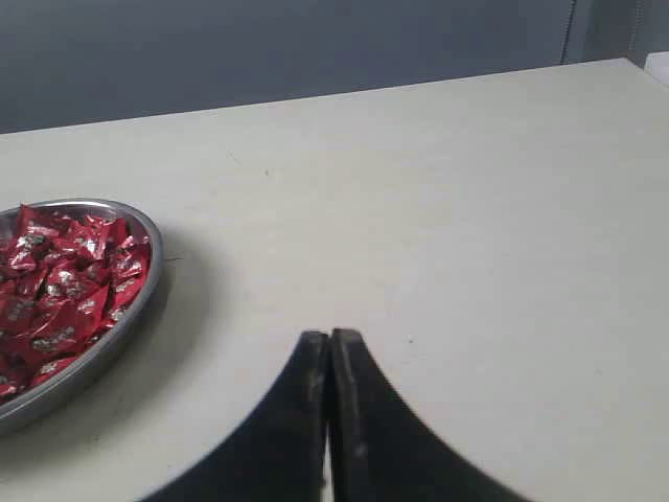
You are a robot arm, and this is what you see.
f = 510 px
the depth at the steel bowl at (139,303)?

About 33.4 cm.

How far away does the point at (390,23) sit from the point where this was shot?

About 87.1 cm.

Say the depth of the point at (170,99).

About 89.8 cm.

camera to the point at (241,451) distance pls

About 7.0 cm.

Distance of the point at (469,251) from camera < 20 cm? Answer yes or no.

No.

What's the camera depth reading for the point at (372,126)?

About 57.5 cm.

